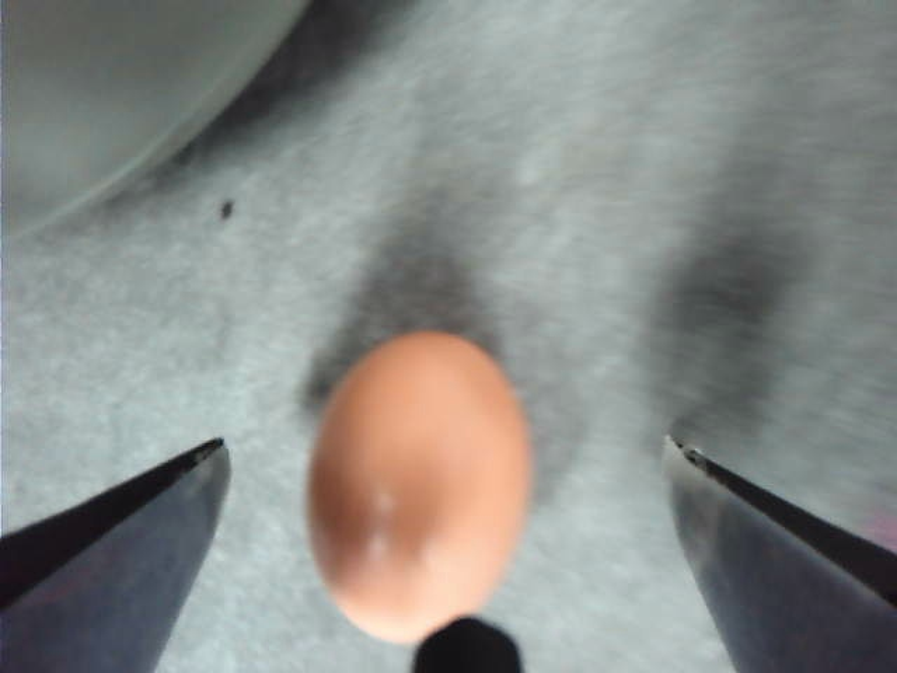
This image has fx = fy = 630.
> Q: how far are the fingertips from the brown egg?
0.024 m
